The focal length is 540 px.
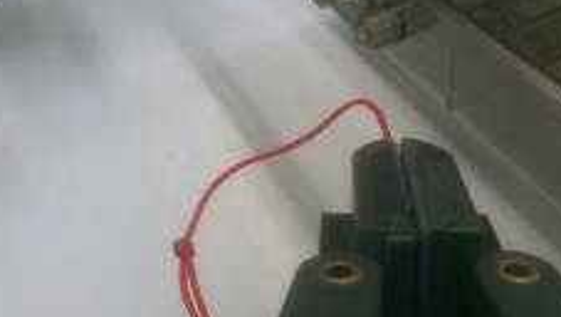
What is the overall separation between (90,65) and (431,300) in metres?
0.250

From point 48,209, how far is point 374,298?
0.623ft

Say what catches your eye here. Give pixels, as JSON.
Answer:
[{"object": "red string", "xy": [240, 164]}]

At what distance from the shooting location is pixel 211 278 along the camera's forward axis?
0.634ft

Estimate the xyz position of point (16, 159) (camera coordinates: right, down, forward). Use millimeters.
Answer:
(-112, 0, 245)

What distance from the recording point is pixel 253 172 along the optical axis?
0.732 ft

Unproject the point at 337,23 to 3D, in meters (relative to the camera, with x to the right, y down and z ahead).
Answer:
(0.031, -0.073, 0.286)

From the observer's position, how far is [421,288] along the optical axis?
76mm

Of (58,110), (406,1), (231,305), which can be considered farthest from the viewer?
(58,110)

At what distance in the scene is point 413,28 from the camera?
129mm

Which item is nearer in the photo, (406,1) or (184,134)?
(406,1)

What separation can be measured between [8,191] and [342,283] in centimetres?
20.3

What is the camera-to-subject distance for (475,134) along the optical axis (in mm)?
125

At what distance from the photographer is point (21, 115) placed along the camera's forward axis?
26.5 cm

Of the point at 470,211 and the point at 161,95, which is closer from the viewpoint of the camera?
the point at 470,211

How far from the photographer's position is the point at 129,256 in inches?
8.04

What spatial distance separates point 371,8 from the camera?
136 mm
